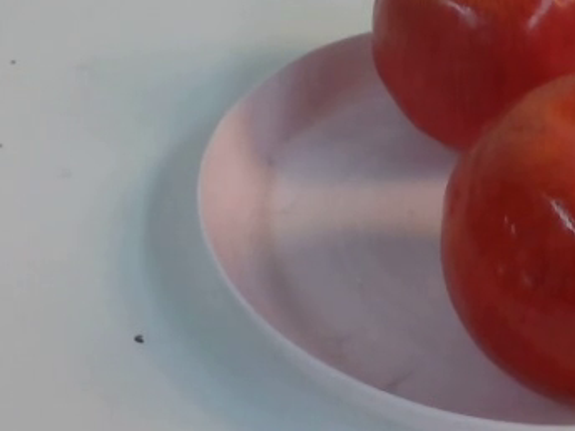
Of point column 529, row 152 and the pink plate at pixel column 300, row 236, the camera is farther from the pink plate at pixel column 300, row 236.
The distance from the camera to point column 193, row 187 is 33.7 centimetres.
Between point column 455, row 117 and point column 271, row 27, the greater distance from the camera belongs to point column 271, row 27.
